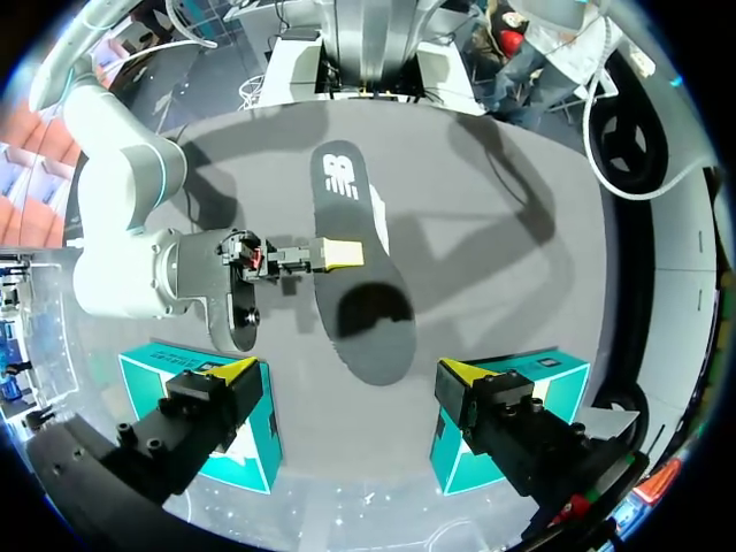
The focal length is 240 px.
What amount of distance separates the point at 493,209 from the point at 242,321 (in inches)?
21.29

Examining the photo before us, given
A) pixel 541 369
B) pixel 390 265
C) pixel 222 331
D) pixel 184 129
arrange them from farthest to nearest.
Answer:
1. pixel 184 129
2. pixel 541 369
3. pixel 390 265
4. pixel 222 331

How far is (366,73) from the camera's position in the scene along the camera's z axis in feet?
2.106

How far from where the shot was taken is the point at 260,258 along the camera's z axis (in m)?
0.198

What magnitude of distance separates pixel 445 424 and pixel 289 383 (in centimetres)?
36.2

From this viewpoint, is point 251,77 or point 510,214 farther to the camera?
point 251,77

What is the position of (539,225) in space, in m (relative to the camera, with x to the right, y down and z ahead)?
(0.466, -0.123, 0.488)

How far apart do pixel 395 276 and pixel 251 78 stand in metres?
1.916

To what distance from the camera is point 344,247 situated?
0.721 feet

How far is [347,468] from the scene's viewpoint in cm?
49.2

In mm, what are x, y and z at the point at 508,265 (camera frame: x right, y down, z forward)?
(350, -21, 489)

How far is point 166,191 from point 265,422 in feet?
1.533

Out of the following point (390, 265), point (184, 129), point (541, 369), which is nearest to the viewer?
point (390, 265)

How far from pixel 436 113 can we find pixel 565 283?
56.7 centimetres

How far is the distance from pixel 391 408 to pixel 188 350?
51.2 cm

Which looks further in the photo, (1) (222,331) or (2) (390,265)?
(2) (390,265)

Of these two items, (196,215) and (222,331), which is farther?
(196,215)

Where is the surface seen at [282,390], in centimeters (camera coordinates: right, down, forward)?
(-17.0, 26.2, 48.6)

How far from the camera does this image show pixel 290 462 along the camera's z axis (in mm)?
490

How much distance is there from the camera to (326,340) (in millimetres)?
486

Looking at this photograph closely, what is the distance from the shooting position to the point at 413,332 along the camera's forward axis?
22.8 centimetres

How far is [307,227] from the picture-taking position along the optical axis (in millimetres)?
481

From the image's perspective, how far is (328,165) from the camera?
0.240 metres
